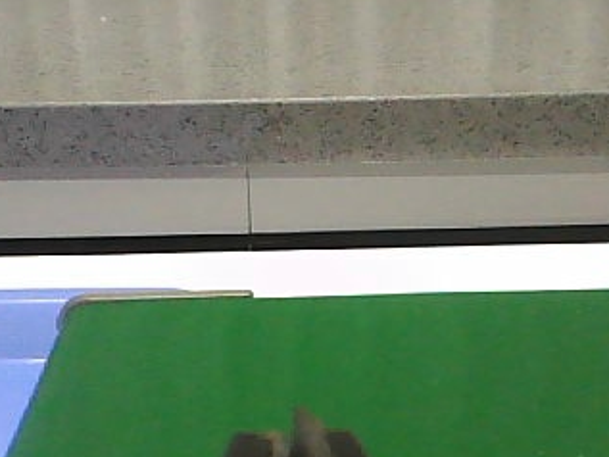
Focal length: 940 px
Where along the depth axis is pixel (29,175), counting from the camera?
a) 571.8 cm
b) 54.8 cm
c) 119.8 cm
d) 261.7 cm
b
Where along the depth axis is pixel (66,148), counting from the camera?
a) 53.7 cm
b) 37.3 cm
a
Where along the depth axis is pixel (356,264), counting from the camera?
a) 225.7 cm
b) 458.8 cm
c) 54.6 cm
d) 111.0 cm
c
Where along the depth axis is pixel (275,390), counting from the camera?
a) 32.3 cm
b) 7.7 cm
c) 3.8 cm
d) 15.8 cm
a
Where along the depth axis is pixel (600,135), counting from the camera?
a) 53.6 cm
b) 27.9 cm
a
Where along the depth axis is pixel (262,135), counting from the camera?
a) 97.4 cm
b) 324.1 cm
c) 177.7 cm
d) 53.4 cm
d
